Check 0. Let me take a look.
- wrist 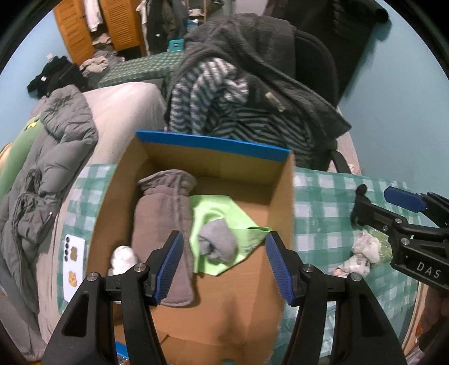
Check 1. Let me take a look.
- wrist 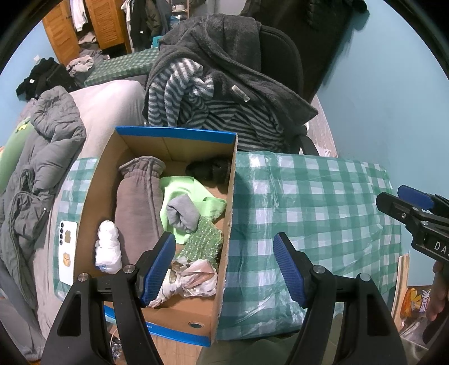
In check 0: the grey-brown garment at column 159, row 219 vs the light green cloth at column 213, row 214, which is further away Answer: light green cloth
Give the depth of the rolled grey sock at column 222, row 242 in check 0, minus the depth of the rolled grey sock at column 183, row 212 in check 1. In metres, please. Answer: -0.05
